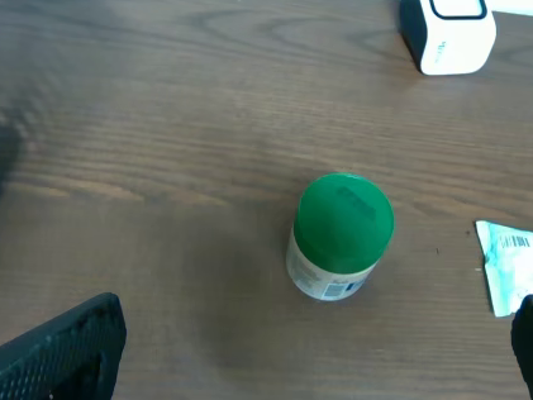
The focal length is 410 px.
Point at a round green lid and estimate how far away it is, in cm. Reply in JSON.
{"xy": [344, 217], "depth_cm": 27.0}
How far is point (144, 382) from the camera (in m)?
0.273
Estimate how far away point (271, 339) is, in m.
0.300
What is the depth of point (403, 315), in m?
0.325
